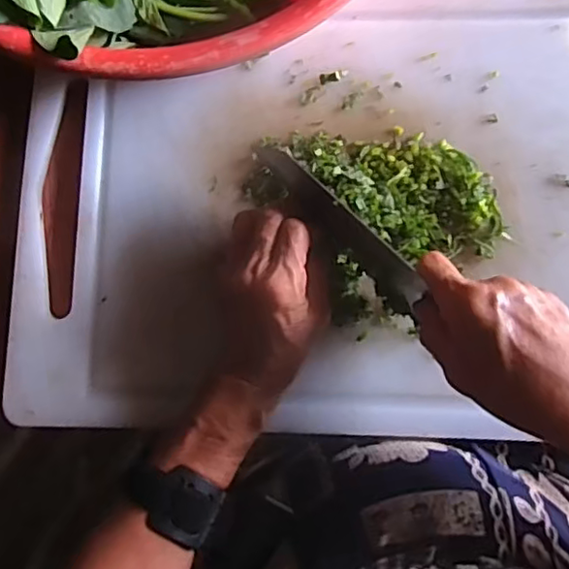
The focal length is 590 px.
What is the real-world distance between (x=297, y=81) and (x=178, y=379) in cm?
23.4

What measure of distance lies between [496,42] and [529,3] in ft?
0.135

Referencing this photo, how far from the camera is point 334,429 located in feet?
1.446

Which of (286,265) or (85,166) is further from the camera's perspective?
(85,166)

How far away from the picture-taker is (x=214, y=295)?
1.406 ft

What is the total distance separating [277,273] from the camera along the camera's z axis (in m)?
0.365

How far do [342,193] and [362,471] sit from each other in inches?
7.06

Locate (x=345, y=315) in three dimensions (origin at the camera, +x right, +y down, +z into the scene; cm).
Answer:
(4.1, 1.8, 43.5)

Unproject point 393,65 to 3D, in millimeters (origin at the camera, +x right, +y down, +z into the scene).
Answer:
(83, -171, 447)

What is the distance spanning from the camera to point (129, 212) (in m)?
0.436

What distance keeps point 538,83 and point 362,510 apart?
32.6 cm

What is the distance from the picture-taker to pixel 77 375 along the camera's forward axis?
1.405 feet

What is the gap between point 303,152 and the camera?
434 mm

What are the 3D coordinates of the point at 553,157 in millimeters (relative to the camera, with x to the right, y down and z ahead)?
(197, -97, 451)

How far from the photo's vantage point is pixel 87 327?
16.95 inches

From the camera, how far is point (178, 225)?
436 millimetres

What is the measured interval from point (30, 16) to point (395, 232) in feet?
0.914

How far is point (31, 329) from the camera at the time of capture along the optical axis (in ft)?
1.384

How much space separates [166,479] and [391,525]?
0.130 meters
